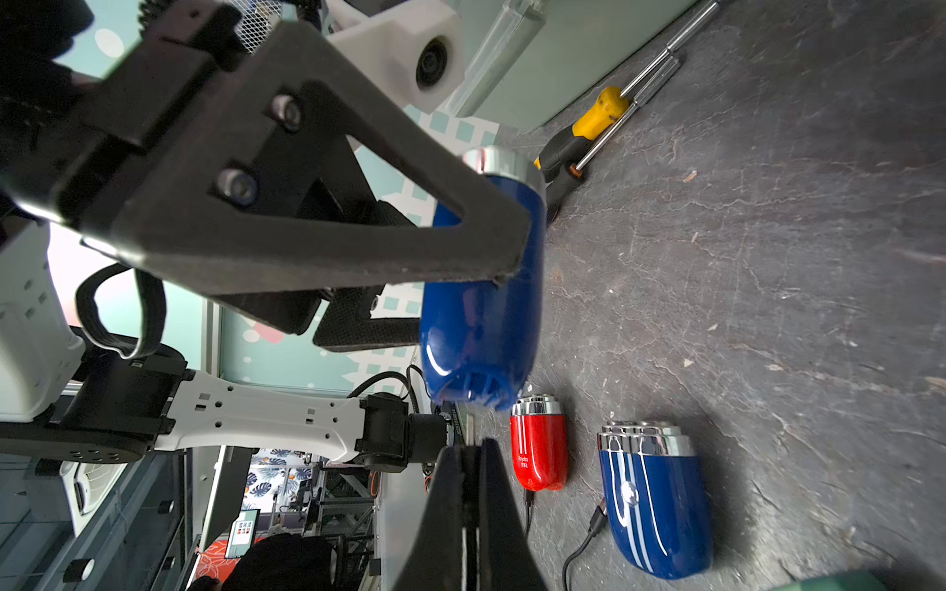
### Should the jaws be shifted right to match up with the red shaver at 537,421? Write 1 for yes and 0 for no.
1

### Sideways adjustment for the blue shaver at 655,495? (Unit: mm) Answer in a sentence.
The lateral move that lines the hand up with the blue shaver at 655,495 is 99 mm right.

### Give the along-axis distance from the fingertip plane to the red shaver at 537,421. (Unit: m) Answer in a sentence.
The red shaver at 537,421 lies ahead of the gripper tips, along the gripper axis, by 0.137 m.

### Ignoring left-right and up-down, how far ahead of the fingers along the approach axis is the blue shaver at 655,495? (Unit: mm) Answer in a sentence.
The forward offset of the blue shaver at 655,495 from the gripper's fingertips along the approach axis is 47 mm.

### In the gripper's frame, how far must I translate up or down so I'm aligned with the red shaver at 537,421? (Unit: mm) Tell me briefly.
You'd move 129 mm down.

